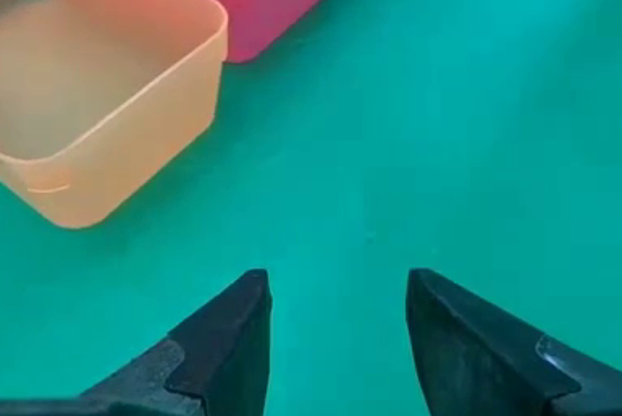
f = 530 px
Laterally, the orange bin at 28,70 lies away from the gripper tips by 171mm to the left.
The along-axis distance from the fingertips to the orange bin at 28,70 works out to 230mm.
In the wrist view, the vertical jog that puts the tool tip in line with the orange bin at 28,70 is 23mm up.
